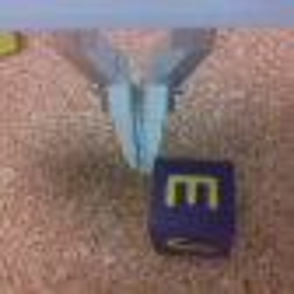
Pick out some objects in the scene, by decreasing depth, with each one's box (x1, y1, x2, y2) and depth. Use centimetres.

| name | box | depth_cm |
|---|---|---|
| yellow object | [164, 175, 217, 210] | 15.9 |
| purple letter cube | [150, 158, 238, 256] | 15.5 |

